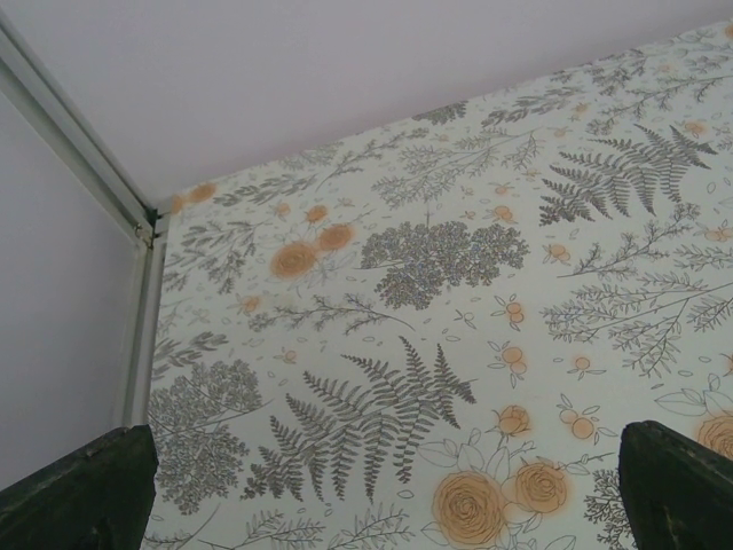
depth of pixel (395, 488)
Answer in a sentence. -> Pixel (395, 488) is at a depth of 287 millimeters.
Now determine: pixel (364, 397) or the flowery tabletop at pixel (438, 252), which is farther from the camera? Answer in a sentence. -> For pixel (364, 397) versus the flowery tabletop at pixel (438, 252), the deeper object is the flowery tabletop at pixel (438, 252).
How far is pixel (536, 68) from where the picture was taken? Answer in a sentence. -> The depth of pixel (536, 68) is 509 millimeters.
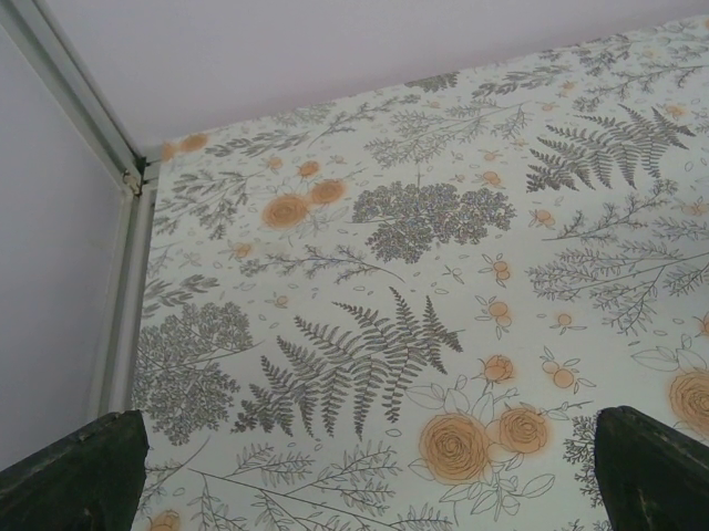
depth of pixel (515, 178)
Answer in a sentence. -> Pixel (515, 178) is at a depth of 399 millimeters.
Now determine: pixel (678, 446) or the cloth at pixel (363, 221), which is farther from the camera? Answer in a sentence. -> For pixel (678, 446) versus the cloth at pixel (363, 221), the deeper object is the cloth at pixel (363, 221).
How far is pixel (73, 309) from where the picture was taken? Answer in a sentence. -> The depth of pixel (73, 309) is 393 millimeters.
